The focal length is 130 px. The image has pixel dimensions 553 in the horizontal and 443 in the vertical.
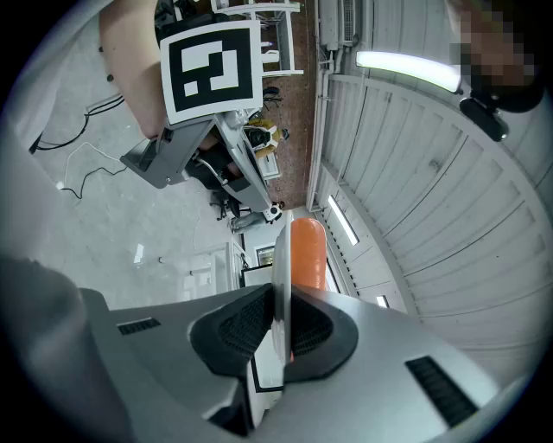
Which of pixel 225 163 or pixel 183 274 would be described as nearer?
pixel 225 163

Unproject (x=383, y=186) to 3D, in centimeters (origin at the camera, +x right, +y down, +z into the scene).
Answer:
(161.0, -51.3, 164.0)

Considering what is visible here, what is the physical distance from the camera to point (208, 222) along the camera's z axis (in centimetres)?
220.2

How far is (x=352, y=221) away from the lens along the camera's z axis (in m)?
2.691

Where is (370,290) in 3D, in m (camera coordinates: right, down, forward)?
(2.088, 1.579, 2.371)

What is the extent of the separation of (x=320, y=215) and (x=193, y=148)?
15.018 feet

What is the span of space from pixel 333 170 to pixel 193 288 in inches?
134.98

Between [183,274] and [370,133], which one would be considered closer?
[183,274]

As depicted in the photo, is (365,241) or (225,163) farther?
(365,241)

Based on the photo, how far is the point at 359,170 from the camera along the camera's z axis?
6.790 ft

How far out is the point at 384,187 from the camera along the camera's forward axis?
161.3cm

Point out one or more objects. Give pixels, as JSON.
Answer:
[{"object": "plate", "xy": [281, 259]}]

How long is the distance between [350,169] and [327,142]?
1.017 meters

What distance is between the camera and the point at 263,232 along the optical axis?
4.377 m

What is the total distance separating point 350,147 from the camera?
2032 millimetres

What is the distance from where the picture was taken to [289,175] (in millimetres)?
3483

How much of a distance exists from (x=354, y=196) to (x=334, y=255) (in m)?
1.950

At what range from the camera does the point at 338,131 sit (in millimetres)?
2247
